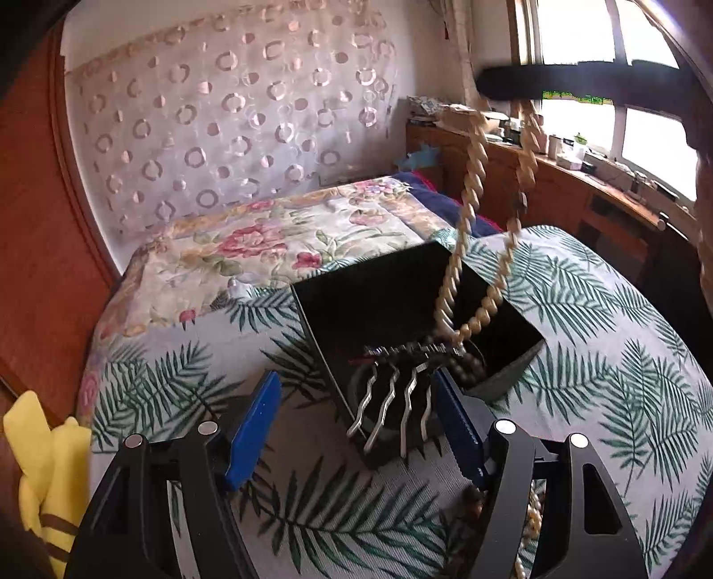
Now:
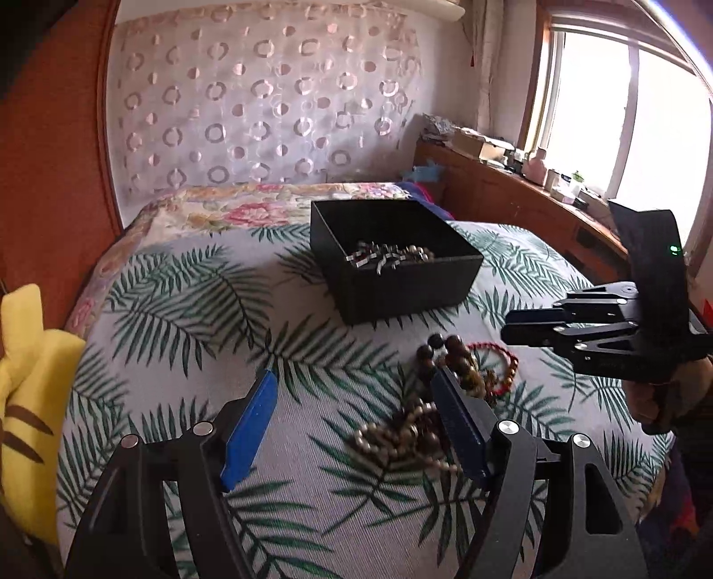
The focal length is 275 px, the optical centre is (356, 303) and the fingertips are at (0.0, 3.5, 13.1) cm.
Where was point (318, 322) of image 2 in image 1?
[332, 469]
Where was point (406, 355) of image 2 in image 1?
[449, 497]
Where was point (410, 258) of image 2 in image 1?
[441, 361]
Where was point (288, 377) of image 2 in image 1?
[310, 549]
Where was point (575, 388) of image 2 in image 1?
[634, 461]
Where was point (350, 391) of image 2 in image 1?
[384, 557]
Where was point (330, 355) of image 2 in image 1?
[354, 516]
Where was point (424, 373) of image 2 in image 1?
[472, 519]
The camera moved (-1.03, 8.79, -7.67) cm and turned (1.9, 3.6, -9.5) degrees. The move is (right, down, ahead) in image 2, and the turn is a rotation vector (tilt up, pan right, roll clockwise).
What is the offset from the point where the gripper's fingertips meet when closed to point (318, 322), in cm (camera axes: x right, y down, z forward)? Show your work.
Match in image 1: (332, 469)
Lens distortion: too large to triangulate
Depth by eye ~ 22.0 cm
Right of the camera = (x - centre x) * depth / focal length = (318 - 356) * 22.0 / 275 = -3.0 cm
Down from the camera = (y - centre y) * depth / focal length = (322 - 303) * 22.0 / 275 = 1.5 cm
From the fingertips = (right, down, depth) - fingertips = (-3.0, 1.5, 22.0) - (0.0, 3.5, 13.1) = (-3.0, -2.0, 8.9) cm
Between the fingers? no
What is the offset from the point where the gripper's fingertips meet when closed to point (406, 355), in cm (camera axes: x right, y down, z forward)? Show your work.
Match in image 1: (449, 497)
Lens distortion: too large to triangulate
Depth by eye ~ 20.4 cm
Right of the camera ~ 3.8 cm
Down from the camera ~ 4.0 cm
From the fingertips = (right, down, depth) - fingertips = (3.8, 4.0, 20.4) - (0.0, 3.5, 13.1) = (3.8, 0.5, 7.3) cm
Between the fingers? no
